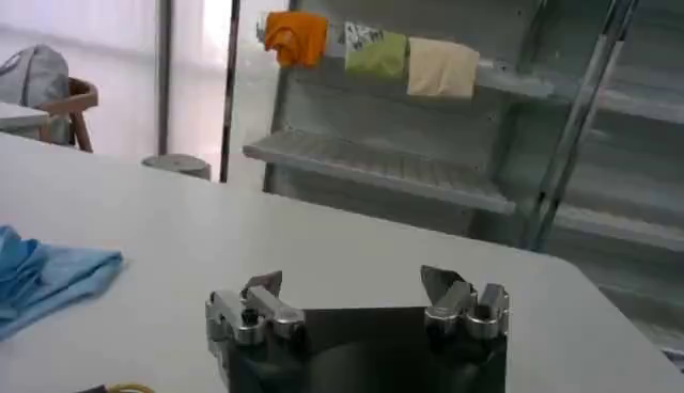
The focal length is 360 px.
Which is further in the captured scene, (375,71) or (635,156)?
(635,156)

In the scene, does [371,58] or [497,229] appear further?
[497,229]

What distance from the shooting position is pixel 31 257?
34.2 centimetres

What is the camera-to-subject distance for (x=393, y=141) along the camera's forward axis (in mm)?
1471

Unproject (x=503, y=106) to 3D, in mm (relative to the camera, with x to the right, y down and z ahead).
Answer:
(606, -372, 1354)

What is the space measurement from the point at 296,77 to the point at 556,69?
3.173 ft

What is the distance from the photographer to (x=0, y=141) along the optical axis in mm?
641

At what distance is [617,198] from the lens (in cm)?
137.5

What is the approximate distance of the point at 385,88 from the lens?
140.5cm

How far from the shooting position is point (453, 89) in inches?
40.73

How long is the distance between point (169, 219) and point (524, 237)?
96.3 cm

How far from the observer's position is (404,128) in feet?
4.750

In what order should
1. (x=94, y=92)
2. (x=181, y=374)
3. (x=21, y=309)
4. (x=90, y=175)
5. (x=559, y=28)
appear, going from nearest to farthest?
(x=181, y=374) < (x=21, y=309) < (x=90, y=175) < (x=559, y=28) < (x=94, y=92)

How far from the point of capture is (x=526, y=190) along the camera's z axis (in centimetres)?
129.1

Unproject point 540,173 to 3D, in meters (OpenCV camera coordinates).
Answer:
(0.748, -0.114, 1.356)

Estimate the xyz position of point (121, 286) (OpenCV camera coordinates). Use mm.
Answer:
(-219, 81, 342)

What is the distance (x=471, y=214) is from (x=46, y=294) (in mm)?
1406

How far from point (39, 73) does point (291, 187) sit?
3.719 feet

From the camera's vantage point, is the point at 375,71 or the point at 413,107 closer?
the point at 375,71

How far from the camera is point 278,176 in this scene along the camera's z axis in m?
1.569

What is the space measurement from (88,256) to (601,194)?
5.336 feet

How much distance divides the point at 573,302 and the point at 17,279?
2.077 ft

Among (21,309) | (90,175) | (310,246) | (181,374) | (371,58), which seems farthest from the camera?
(371,58)
